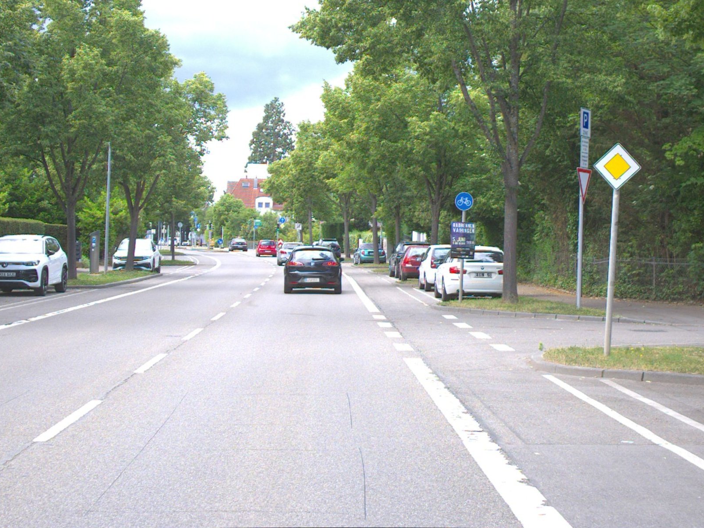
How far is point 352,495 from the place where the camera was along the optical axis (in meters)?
9.26

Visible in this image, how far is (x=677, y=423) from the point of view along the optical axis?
42.9 ft

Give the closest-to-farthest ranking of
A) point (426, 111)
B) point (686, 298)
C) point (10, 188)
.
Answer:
point (686, 298) → point (426, 111) → point (10, 188)

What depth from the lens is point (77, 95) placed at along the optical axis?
165 feet

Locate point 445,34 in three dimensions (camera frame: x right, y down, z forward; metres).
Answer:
(1.87, -4.56, 30.21)

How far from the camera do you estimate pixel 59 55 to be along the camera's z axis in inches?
1865

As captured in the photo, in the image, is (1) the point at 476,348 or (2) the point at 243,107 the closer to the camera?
(1) the point at 476,348

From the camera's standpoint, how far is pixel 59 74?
46818 millimetres

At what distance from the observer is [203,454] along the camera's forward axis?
1086cm

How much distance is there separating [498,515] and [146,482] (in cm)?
238

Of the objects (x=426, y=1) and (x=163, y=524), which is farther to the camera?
(x=426, y=1)

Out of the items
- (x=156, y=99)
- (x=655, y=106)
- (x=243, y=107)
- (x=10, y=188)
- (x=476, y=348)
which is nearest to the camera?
(x=476, y=348)

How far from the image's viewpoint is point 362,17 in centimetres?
3244

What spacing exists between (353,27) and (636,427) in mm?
20786

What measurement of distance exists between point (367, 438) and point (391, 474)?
6.00 feet

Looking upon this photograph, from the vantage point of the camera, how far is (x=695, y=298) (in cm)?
3608

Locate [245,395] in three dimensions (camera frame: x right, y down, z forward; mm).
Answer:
(-1064, 1309, 15072)

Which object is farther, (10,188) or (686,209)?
(10,188)

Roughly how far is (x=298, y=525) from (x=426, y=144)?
1756 inches

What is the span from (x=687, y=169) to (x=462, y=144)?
602 inches

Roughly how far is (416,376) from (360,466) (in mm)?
7021

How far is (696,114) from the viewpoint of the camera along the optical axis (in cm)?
3600

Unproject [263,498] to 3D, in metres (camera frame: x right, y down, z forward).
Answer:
(-0.53, 1.38, 8.95)
